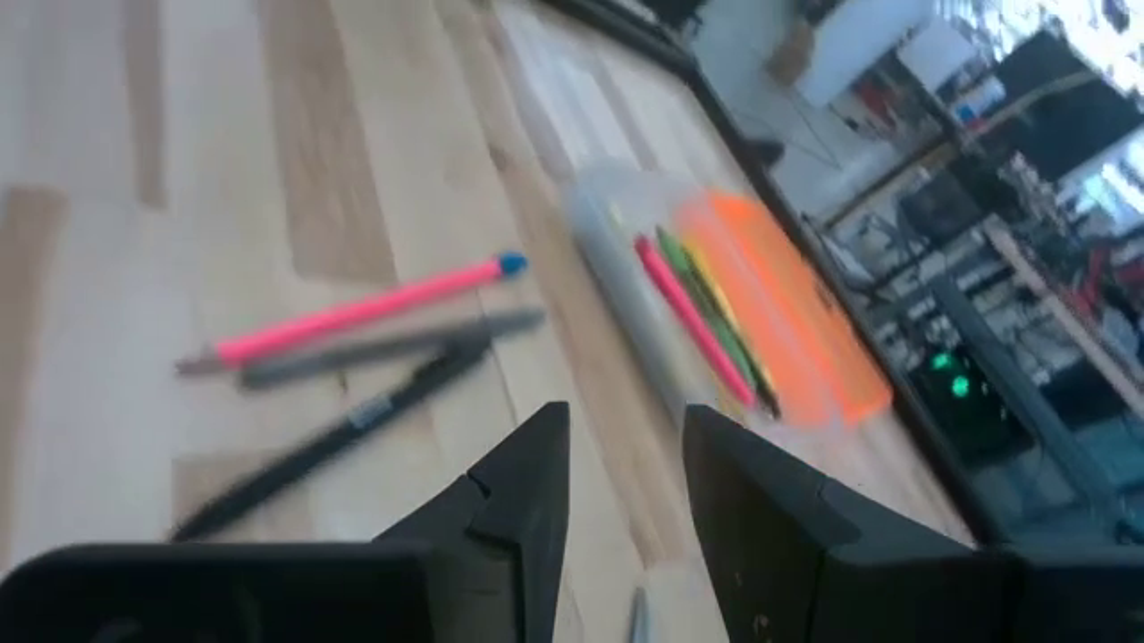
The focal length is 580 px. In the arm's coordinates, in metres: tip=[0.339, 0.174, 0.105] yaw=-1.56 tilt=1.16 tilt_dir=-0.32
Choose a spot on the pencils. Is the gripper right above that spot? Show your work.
Pencils: pixel (358, 308)
Spot straight below the gripper: (371, 585)
Gap right in the image ~ -0.030 m
Gap up in the image ~ 0.104 m
Image right, in the arm's axes = (cos(yaw), sin(yaw)) = (cos(-1.56), sin(-1.56)) = (0.011, -1.000)
Image up, in the arm's axes = (-sin(yaw), cos(yaw)) = (1.000, 0.011)
Move = gap right * image right + gap up * image up = -0.030 * (0.011, -1.000) + 0.104 * (1.000, 0.011) = (0.104, 0.031) m
New position = tip + move = (0.339, 0.174) + (0.104, 0.031) = (0.443, 0.205) m
Length of the move = sqrt(0.104**2 + 0.031**2) = 0.109 m
Lined up (within 0.02 m)? 0.109 >= 0.02, so no
